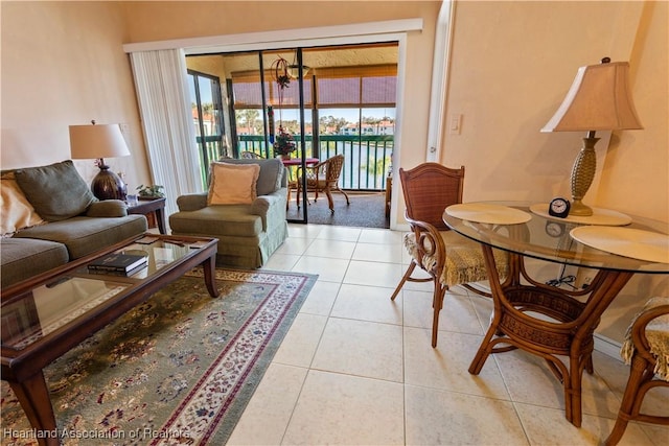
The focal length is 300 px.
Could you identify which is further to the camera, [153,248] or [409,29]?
[409,29]

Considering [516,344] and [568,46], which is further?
[568,46]

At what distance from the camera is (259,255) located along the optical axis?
2.59 metres

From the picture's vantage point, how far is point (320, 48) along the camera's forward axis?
12.2 ft

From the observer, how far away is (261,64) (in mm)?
3684

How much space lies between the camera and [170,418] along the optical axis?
1.27 meters

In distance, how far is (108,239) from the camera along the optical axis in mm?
2385

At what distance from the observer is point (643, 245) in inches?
45.4

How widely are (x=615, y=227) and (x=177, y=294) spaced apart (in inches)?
103

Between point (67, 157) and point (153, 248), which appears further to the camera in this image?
point (67, 157)

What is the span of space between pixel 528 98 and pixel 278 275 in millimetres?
2153

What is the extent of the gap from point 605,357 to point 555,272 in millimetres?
504

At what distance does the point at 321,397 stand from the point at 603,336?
158 centimetres

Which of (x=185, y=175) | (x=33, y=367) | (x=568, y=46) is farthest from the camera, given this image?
(x=185, y=175)

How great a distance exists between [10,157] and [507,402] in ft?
12.8

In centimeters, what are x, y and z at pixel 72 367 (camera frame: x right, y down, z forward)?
(-133, 73, 154)

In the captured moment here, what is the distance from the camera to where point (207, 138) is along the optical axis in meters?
4.52

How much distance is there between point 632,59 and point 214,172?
10.2 feet

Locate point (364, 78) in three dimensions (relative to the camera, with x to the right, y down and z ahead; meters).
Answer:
(0.54, -2.63, 5.55)

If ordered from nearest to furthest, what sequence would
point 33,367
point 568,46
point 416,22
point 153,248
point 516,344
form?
point 33,367 → point 516,344 → point 568,46 → point 153,248 → point 416,22

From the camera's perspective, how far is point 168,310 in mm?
2020

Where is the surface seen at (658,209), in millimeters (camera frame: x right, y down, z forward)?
(1607, -67, 1512)

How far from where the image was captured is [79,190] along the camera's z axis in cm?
268
